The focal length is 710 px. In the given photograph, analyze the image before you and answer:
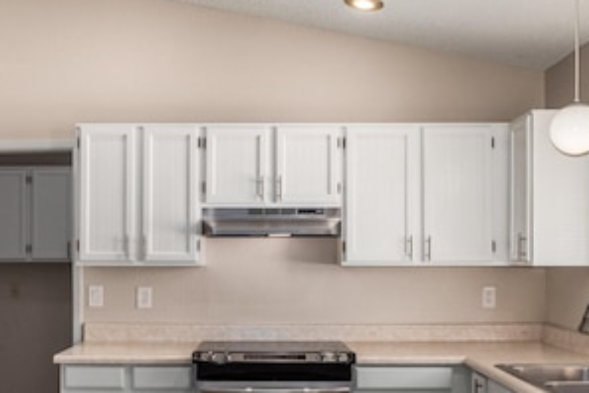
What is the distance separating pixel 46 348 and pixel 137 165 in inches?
117

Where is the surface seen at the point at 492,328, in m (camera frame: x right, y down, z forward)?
(1.15, 0.77, 4.12)

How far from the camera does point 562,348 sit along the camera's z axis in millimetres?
3770

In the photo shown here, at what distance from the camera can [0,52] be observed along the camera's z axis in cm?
418

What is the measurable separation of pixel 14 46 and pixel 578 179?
3.17 meters

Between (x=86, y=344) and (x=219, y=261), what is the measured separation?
886mm

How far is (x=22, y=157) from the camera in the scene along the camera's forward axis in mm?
5872

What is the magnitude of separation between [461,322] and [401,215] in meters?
0.80

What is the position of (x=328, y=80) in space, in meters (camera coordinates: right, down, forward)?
(0.19, -0.66, 4.21)

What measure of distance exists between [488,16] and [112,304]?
2552 mm

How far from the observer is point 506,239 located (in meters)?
3.79

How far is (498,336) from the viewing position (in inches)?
162

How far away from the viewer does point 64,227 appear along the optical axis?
5.81 m

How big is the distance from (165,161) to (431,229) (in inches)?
57.4

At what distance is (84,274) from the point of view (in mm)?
4121

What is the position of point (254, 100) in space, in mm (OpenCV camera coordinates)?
(-231, -550, 4192)

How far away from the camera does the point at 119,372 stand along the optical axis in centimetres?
350

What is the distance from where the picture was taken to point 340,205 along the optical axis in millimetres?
3795
